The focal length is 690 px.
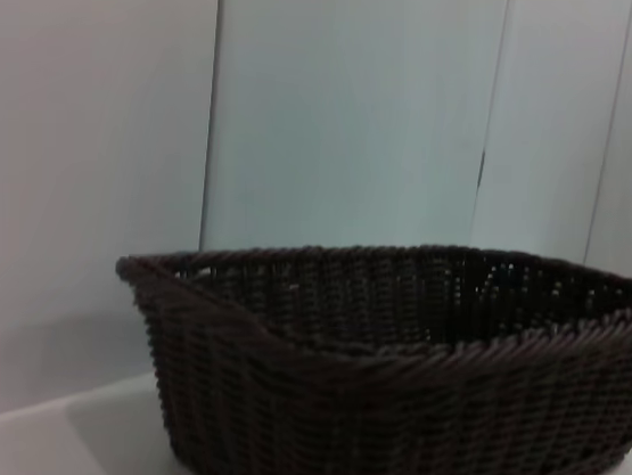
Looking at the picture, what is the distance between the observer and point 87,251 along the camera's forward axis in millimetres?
394

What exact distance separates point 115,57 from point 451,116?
313 millimetres

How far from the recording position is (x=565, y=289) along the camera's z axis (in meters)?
0.461

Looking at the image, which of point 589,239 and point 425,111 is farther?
point 589,239

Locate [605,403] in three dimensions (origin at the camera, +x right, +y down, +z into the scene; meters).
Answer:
(0.144, 0.083, 0.353)

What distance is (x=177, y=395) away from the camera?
1.066 feet

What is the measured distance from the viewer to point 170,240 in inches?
16.96

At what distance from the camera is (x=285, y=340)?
24.6cm

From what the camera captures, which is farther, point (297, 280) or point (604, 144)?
point (604, 144)

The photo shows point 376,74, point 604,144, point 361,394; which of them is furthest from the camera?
point 604,144

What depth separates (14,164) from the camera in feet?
1.163

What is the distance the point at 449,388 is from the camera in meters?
0.254

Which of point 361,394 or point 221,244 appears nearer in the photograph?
point 361,394

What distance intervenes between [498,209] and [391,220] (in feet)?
0.524

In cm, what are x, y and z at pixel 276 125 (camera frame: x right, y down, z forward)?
(-2.7, -7.5, 46.3)

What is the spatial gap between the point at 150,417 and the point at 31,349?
7.6 cm

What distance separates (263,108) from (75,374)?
0.661 ft

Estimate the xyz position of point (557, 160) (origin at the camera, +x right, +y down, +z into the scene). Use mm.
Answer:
(258, -83, 752)

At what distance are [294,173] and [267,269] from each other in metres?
0.108

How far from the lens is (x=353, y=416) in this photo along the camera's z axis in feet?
0.810

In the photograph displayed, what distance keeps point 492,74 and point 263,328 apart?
17.95 inches

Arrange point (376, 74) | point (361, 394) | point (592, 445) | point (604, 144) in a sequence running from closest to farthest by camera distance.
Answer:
point (361, 394), point (592, 445), point (376, 74), point (604, 144)

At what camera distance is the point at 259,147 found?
45.7 centimetres
